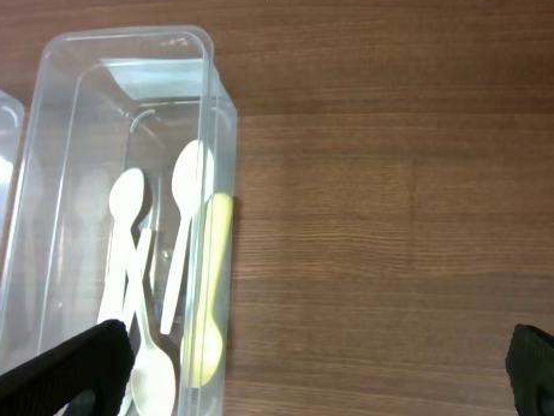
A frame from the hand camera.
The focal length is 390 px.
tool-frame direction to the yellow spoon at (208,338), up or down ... Down
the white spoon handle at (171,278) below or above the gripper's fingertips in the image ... Above
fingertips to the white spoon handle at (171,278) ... 28.0 cm
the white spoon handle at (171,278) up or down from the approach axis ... Down
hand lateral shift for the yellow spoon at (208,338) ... Left by 9.0 cm
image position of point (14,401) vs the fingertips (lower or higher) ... Lower
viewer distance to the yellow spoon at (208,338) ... 31.6 cm
